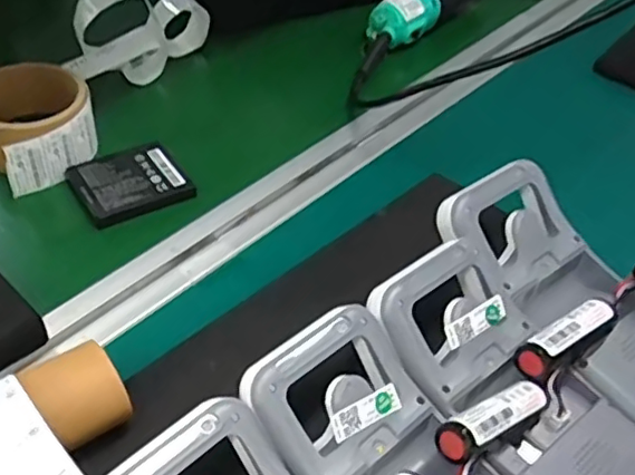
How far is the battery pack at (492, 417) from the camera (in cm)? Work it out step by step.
Endpoints: (440, 453), (547, 396)
Actual span ≈ 5.5 cm
Span in the image = √((547 − 440)² + (453 − 396)²) = 121 px
Focal length ≈ 660 px
Distance = focal length × actual span ÷ span in the image = 660 × 5.5 ÷ 121 = 30.0 cm
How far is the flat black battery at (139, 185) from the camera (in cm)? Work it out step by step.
Endpoints: (79, 203), (180, 168)
Actual span ≈ 7.6 cm
Span in the image = √((180 − 79)² + (203 − 168)²) = 107 px
Distance = focal length × actual span ÷ span in the image = 660 × 7.6 ÷ 107 = 46.9 cm
